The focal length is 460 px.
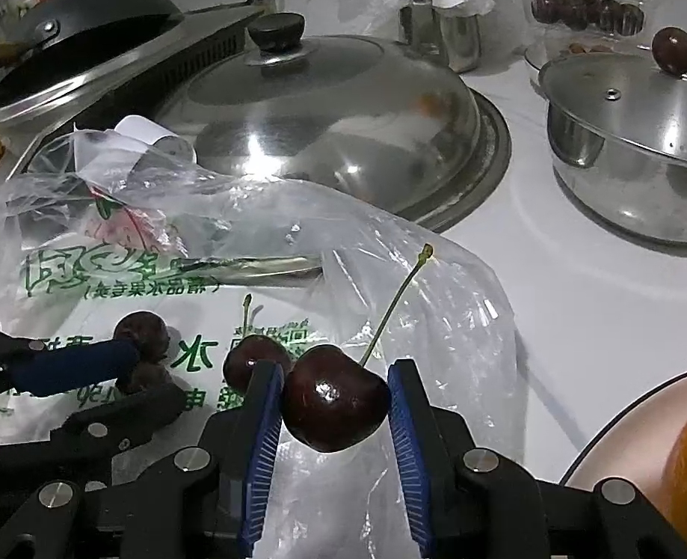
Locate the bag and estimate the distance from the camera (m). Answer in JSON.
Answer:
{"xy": [416, 316], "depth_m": 0.146}

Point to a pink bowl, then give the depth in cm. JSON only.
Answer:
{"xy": [632, 436], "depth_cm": 12.4}

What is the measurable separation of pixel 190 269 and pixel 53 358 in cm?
9.8

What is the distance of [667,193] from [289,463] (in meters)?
0.217

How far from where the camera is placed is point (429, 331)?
0.143 meters

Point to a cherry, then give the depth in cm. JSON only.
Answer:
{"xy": [337, 399], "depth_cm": 11.0}

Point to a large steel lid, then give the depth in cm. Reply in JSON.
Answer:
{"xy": [333, 114], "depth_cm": 26.5}

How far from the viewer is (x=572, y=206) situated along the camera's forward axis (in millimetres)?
255

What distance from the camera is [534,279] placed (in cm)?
21.9

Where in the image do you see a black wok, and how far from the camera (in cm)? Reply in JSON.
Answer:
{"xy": [87, 17], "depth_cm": 41.7}

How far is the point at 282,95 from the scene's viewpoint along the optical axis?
0.275 m

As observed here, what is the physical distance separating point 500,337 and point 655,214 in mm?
141

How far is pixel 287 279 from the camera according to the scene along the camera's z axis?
0.240 meters

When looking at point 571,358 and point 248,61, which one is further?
point 248,61

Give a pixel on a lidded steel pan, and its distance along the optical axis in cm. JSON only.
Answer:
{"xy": [662, 159], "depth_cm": 17.7}

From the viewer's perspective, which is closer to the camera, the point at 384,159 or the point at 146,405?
the point at 146,405

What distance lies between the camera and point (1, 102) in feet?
1.218

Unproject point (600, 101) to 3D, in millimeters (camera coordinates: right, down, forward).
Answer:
(149, -100, 220)

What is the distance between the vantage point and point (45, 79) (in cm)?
37.1

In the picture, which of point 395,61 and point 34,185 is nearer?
point 34,185

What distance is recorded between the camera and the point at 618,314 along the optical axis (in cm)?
19.4

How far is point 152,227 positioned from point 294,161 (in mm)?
90

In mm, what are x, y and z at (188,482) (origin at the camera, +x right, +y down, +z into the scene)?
(-27, 36, 72)
